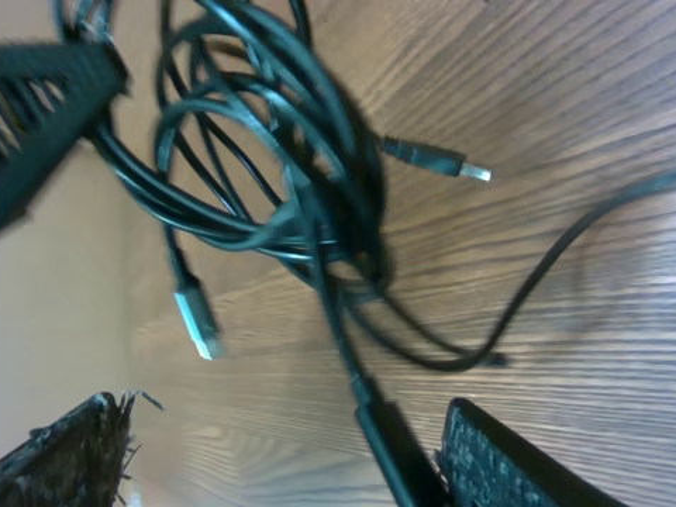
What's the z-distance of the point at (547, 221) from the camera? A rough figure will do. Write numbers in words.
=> ten inches
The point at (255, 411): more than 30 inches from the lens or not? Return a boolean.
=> false
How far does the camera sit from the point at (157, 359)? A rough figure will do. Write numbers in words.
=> thirty inches
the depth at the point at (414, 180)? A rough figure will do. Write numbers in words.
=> twelve inches
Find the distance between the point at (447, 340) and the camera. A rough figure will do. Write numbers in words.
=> eleven inches
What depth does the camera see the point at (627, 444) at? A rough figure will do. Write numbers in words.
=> eight inches
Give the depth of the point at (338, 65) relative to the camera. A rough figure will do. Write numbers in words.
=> fifteen inches
